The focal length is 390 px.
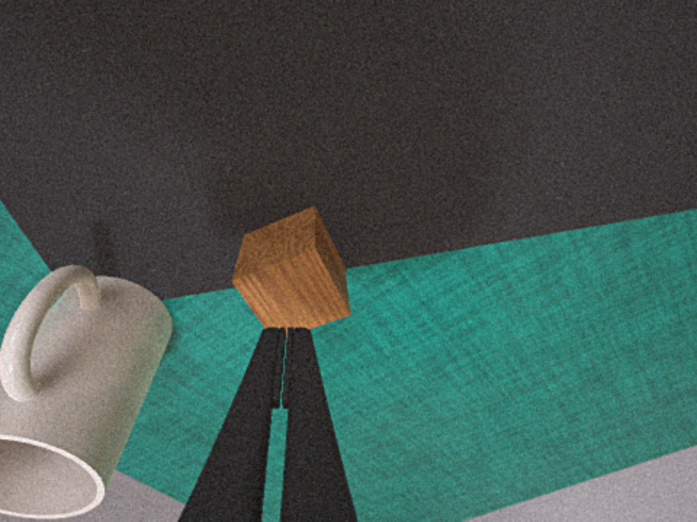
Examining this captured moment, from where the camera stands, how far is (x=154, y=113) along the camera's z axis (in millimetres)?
178

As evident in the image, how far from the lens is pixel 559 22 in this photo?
0.571ft

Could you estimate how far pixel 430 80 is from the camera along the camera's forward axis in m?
0.182

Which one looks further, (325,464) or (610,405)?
(610,405)

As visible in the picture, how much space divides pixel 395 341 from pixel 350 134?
147 mm

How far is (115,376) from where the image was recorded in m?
0.185

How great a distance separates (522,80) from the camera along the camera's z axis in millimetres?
186

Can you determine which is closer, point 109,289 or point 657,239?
point 109,289

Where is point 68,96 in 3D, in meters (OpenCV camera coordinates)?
(-0.127, -0.075, 0.171)

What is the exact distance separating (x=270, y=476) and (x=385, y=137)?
0.322 meters

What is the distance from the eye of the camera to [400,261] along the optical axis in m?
0.238

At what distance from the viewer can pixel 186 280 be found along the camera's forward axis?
23.2cm

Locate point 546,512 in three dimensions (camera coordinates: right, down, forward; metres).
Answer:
(0.247, 0.316, 0.511)

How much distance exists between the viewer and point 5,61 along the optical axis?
161mm

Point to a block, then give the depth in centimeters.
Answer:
(292, 273), 18.2 centimeters

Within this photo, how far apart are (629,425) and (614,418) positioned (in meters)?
0.020

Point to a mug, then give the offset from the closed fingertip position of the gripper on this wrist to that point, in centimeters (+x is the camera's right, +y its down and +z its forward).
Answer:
(64, 403), offset (-9.8, 3.5, 1.5)

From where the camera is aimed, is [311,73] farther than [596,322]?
No

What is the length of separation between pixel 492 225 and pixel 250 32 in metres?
0.158
